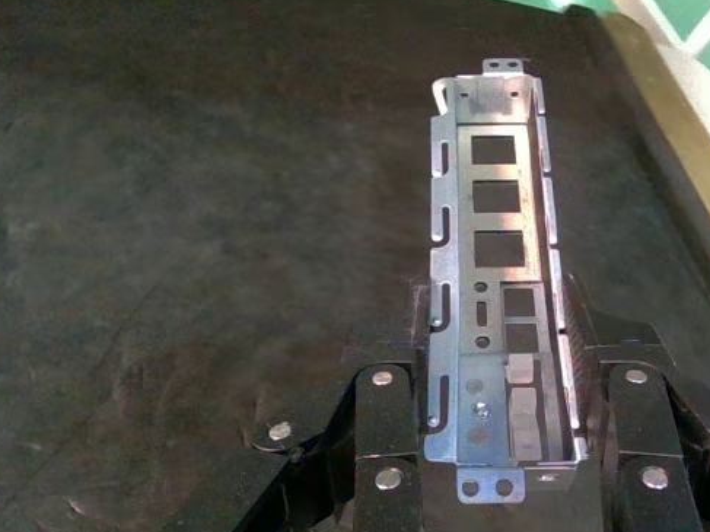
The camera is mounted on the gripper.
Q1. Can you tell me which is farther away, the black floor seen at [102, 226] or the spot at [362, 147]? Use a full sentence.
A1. Of the black floor seen at [102, 226] and the spot at [362, 147], the one farther from the camera is the spot at [362, 147].

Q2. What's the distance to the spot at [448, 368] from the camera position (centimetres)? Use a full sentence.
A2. Looking through the camera, the spot at [448, 368] is about 14.7cm away.

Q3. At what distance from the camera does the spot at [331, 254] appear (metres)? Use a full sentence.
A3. Along the camera's viewing axis, the spot at [331, 254] is 0.229m out.

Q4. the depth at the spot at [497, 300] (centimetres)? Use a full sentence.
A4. In camera coordinates, the spot at [497, 300] has a depth of 15.5cm.

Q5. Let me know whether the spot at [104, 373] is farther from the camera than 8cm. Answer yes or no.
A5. Yes

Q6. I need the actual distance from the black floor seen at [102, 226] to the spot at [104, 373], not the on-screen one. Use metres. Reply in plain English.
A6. Straight-line distance, the black floor seen at [102, 226] to the spot at [104, 373]: 0.050m.

